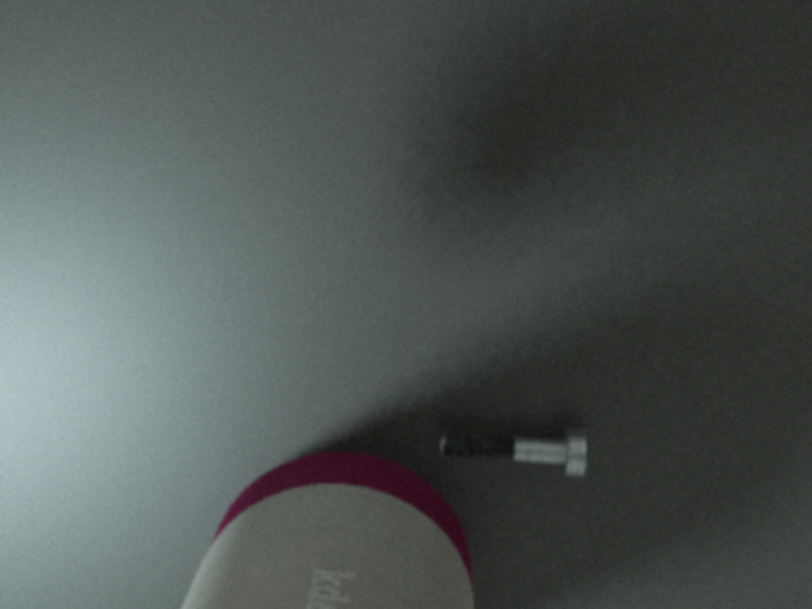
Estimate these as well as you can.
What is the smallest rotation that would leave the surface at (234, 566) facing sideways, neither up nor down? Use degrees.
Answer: 0
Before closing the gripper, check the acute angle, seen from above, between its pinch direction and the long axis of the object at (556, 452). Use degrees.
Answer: 7
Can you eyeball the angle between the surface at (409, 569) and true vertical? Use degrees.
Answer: 0
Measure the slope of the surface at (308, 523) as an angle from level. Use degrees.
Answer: 90
